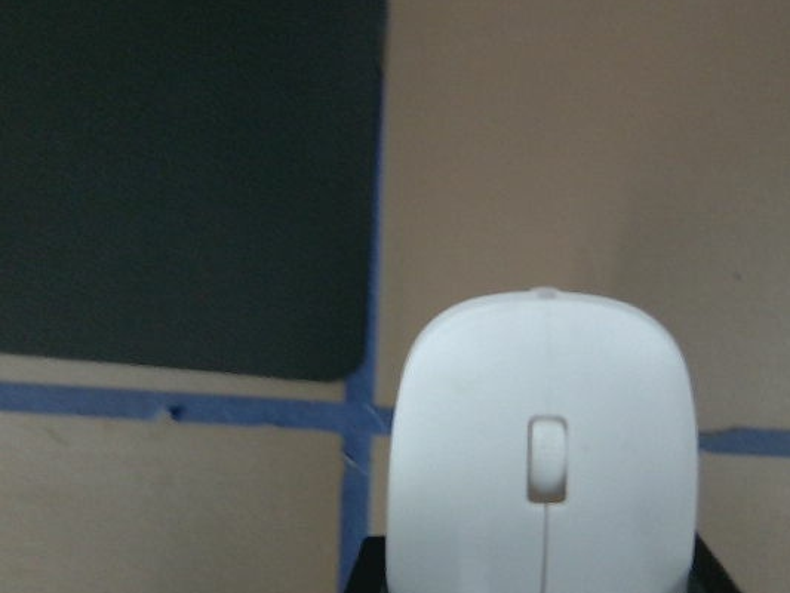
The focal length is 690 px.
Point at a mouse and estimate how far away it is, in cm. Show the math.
Pixel: (544, 452)
Opposite edges: (389, 476), (696, 489)
Size in the image = √((696 − 389)² + (489 − 476)²) = 307 px
Real size ≈ 5.8 cm
Distance = focal length × real size ÷ size in the image = 690 × 5.8 ÷ 307 = 13.0 cm
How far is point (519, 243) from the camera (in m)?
0.21
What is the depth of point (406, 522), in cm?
12.9
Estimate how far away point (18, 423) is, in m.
0.21
